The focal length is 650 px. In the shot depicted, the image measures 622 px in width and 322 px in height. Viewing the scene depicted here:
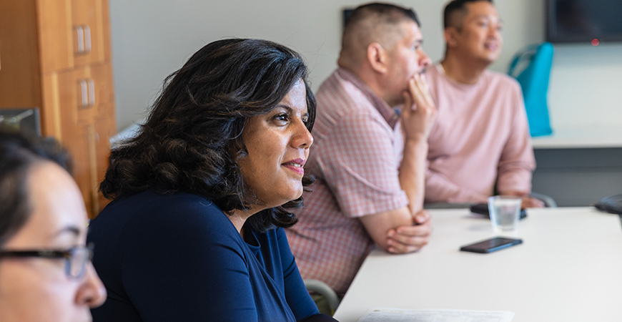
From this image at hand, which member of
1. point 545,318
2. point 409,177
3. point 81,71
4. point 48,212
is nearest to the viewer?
point 48,212

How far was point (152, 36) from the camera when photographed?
3961 millimetres

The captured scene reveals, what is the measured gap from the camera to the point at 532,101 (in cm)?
348

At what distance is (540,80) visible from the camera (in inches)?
137

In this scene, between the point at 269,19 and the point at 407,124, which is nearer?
the point at 407,124

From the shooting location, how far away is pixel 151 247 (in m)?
0.91

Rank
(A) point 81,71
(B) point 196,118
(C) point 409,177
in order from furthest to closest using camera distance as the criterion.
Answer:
(A) point 81,71 → (C) point 409,177 → (B) point 196,118

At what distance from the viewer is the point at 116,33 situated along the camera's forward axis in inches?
157

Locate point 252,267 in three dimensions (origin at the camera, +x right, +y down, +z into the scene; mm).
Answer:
(-94, 170, 1041)

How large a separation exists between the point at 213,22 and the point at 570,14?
6.67 ft

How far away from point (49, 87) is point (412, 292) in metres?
2.31

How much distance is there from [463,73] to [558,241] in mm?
1388

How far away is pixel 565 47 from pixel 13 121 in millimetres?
2868

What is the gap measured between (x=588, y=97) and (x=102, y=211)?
130 inches

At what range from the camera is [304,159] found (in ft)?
3.87

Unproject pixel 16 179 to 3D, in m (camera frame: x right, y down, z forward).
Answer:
(-0.23, 0.01, 0.52)

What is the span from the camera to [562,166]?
11.5 ft

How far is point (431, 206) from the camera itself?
7.66 ft

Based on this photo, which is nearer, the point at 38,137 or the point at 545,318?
the point at 38,137

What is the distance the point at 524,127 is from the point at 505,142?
0.11 metres

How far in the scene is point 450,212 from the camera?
2148 mm

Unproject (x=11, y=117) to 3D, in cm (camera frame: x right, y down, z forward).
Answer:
(-126, -18, 275)

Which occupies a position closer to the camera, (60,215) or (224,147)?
(60,215)
